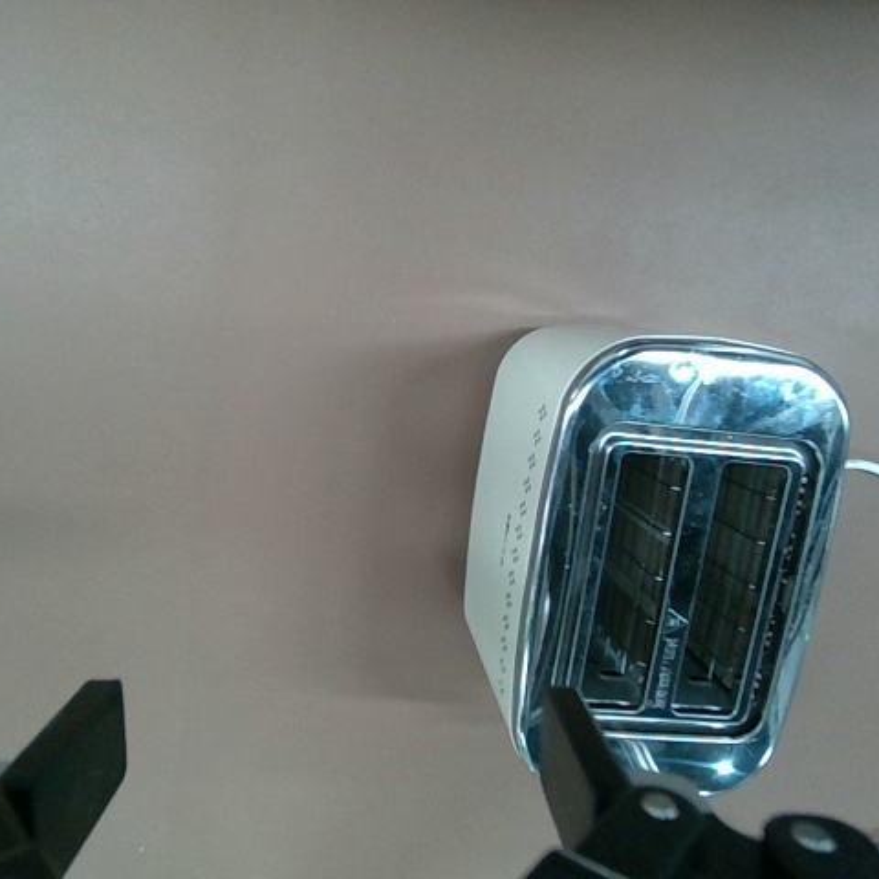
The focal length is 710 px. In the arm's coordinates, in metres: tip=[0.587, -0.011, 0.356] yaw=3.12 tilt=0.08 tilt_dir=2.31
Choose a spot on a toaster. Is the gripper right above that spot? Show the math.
Toaster: at (674, 550)
Going straight down, the gripper lands at: (340, 441)
Gap right in the picture ≈ 0.174 m
Gap up in the picture ≈ -0.033 m
Picture right, in the arm's axes = (cos(yaw), sin(yaw)) = (cos(3.12), sin(3.12)) = (-1.000, 0.022)
Picture up, in the arm's axes = (-sin(yaw), cos(yaw)) = (-0.022, -1.000)
Move = gap right × picture right + gap up × picture up = 0.174 × (-1.000, 0.022) + (-0.033) × (-0.022, -1.000) = (-0.173, 0.037) m
Goal = tip + move = (0.587, -0.011) + (-0.173, 0.037) = (0.414, 0.026) m
Distance to move = √((-0.173)² + 0.037²) = 0.177 m
Lined up (within 0.02 m)? 0.177 ≥ 0.02, so no
